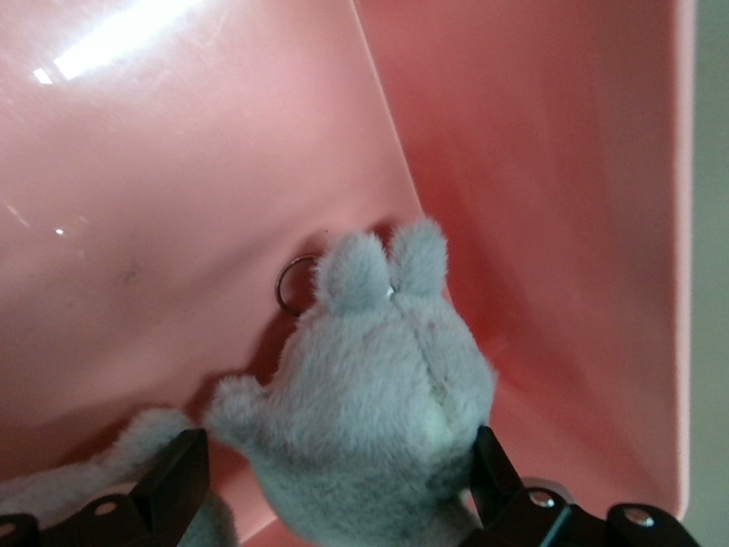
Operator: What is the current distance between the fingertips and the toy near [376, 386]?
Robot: about 5.0 centimeters
